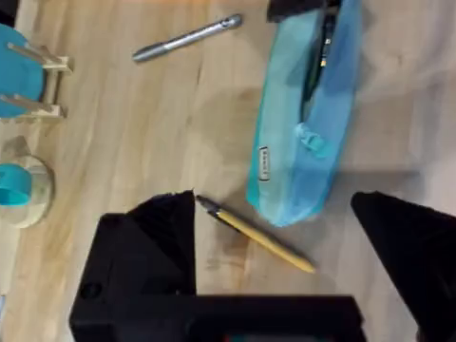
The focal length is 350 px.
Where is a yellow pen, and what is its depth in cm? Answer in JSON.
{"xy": [216, 212], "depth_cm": 38.2}
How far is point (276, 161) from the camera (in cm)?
30.4
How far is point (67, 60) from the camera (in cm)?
47.1
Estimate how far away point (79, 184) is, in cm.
46.0
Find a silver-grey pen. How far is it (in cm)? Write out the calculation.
Location: (155, 50)
Opposite edges: (133, 58), (241, 18)
Span in the image = sqrt((241 - 133)^2 + (58 - 18)^2) = 115 px
True span: about 14.2 cm
Depth = focal length * true span / span in the image = 350 * 14.2 / 115 = 43.2 cm
